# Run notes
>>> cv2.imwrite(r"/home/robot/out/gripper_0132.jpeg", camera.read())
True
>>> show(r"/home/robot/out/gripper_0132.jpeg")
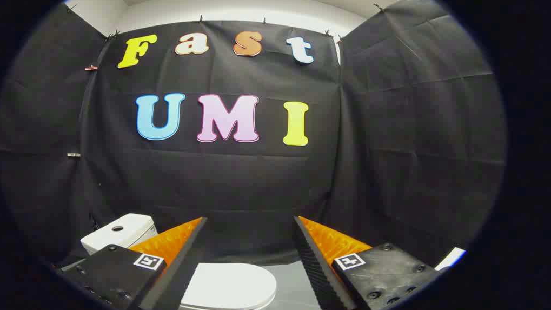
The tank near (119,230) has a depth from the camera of 14.7 in.
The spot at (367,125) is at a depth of 36.2 in.
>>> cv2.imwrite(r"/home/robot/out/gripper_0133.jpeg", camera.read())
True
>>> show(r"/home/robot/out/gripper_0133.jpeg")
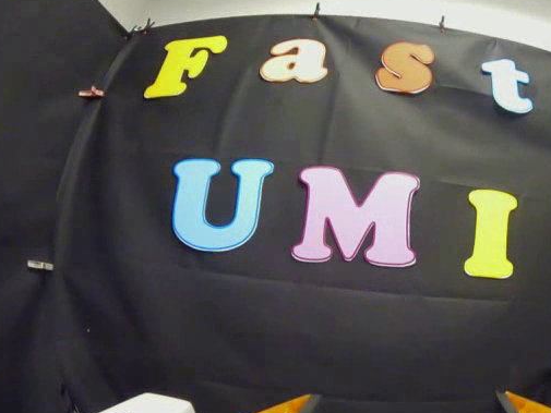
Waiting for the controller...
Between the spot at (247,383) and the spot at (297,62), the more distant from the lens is the spot at (297,62).
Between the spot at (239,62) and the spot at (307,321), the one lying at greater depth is the spot at (239,62).
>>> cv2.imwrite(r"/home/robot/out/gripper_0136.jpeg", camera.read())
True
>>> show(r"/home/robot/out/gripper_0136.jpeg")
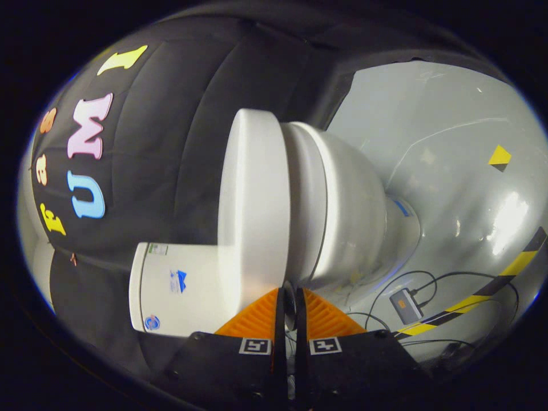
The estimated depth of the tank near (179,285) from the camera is 15.7 in.
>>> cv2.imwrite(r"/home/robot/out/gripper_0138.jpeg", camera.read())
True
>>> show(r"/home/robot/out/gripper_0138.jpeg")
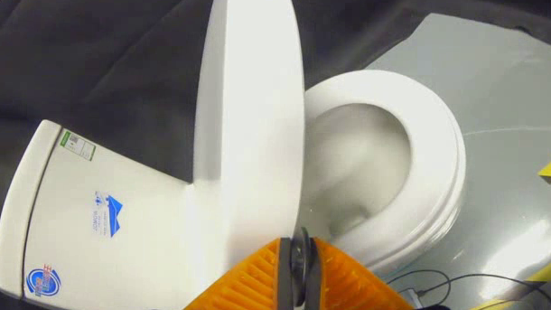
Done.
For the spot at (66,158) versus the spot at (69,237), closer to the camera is the spot at (69,237).
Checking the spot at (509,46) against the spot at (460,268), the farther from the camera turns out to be the spot at (509,46).
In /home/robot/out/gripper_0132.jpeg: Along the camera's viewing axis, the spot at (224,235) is 38.2 in out.
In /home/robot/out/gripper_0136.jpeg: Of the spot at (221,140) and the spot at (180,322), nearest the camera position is the spot at (180,322).
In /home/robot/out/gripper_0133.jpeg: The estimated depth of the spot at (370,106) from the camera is 43.1 in.
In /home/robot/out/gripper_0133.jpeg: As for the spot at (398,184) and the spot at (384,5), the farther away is the spot at (384,5).
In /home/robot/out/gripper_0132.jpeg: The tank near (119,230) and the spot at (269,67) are 49.3 in apart.
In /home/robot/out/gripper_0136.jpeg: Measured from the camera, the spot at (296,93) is 26.5 in away.
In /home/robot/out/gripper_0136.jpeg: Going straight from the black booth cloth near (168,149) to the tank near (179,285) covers 24.0 in.
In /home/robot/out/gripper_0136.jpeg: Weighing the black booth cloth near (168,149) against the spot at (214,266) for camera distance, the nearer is the spot at (214,266).
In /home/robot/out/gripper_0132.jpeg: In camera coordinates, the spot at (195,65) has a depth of 35.1 in.
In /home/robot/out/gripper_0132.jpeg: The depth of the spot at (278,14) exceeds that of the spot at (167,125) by 7.1 in.
